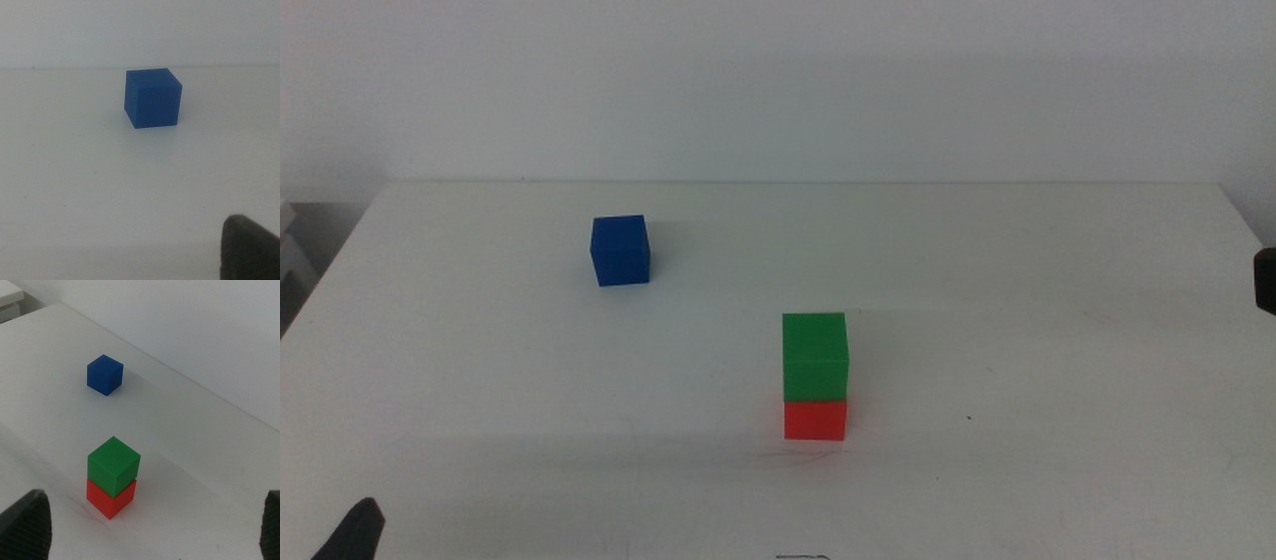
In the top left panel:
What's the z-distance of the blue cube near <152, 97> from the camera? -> ~46.2 centimetres.
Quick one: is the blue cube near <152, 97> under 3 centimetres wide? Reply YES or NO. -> NO.
